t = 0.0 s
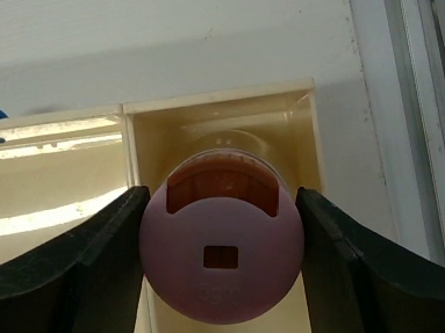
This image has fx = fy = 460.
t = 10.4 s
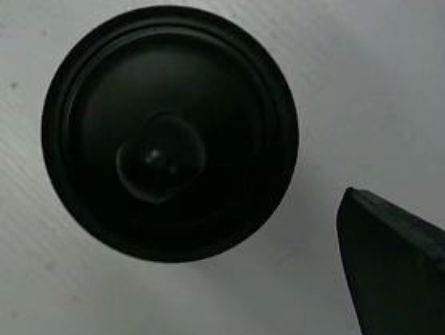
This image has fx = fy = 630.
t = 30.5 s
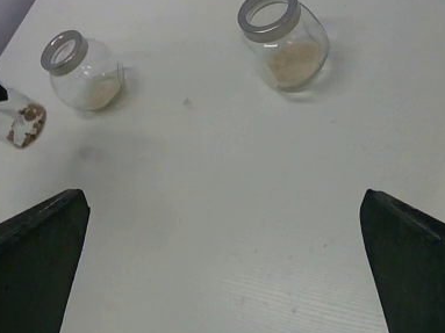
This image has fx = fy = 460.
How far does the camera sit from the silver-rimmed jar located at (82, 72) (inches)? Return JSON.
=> {"result_in": 24.2}
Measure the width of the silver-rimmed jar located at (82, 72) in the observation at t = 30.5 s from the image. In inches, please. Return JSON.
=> {"result_in": 4.6}
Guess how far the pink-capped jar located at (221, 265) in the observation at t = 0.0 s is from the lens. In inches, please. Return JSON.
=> {"result_in": 4.7}
